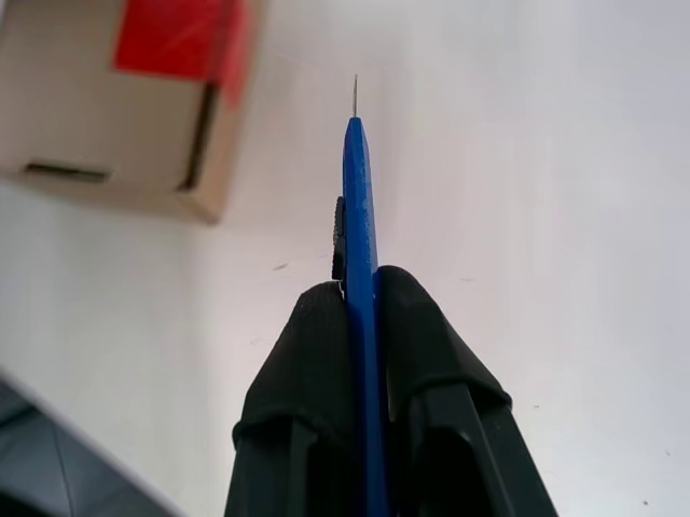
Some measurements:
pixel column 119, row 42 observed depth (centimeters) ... 19.2
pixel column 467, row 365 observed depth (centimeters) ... 6.2
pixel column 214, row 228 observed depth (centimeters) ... 23.7
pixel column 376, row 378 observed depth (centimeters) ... 6.7
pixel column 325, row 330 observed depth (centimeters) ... 6.9
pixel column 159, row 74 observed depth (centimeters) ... 19.0
